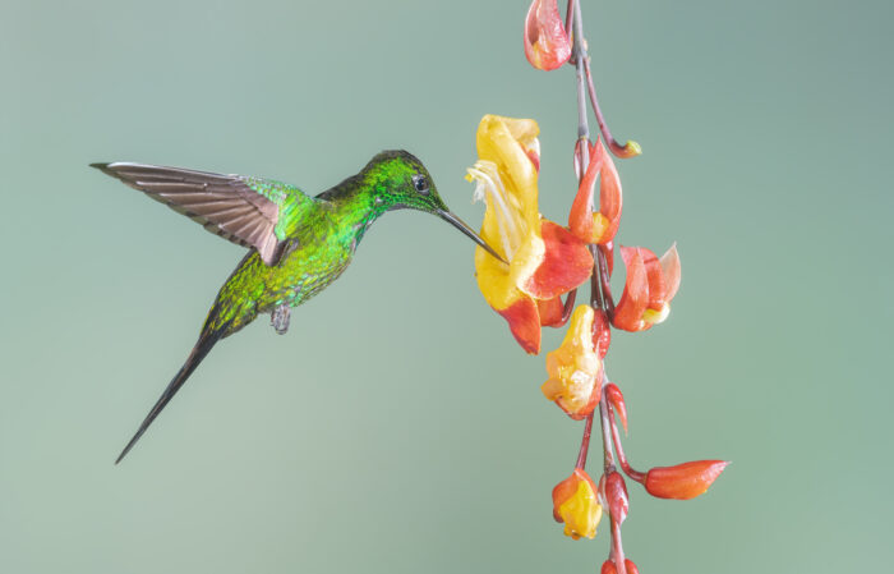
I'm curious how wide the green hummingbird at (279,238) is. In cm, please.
3.9 centimetres.
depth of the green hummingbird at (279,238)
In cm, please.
36.7 centimetres.
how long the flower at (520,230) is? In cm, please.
6.8 centimetres.
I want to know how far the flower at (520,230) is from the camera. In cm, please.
38.2 centimetres.
